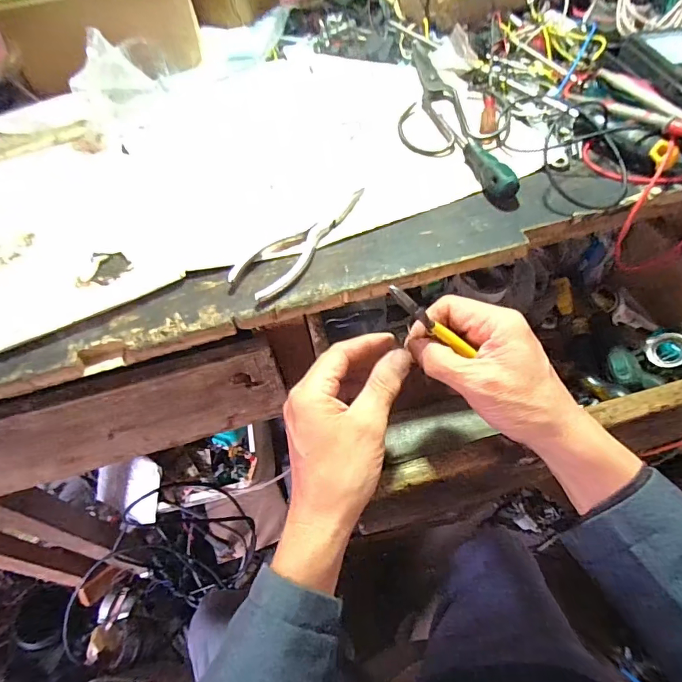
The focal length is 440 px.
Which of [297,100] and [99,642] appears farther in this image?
[99,642]

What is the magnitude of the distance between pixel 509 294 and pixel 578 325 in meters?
0.083

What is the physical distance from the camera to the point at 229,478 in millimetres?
786

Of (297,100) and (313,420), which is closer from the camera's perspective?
(313,420)

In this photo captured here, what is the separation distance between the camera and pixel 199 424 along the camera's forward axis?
18.95 inches

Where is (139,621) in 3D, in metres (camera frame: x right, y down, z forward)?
(-0.395, 0.549, 0.860)

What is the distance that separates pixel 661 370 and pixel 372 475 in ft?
1.150

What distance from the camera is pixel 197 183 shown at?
43.3 cm

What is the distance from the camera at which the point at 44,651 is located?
2.859 feet

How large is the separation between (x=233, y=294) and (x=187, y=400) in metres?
0.150

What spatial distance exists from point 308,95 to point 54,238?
30.8cm

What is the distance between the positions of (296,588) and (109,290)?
0.267 meters

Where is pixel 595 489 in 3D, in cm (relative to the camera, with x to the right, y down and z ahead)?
(17.0, 9.9, 29.2)

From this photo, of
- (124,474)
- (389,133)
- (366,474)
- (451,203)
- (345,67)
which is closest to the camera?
(366,474)

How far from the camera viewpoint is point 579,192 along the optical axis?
0.390m

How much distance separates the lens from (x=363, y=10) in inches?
23.26

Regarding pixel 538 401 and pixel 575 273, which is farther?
pixel 575 273

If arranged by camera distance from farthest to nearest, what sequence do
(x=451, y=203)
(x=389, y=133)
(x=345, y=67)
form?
(x=345, y=67), (x=389, y=133), (x=451, y=203)

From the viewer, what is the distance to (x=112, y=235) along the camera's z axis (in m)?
0.398

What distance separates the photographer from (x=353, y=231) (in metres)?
0.381

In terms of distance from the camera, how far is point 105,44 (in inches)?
16.91

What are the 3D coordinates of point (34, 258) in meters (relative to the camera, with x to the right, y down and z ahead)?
(-0.272, -0.073, 0.389)

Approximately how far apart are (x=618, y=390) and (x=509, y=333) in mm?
208
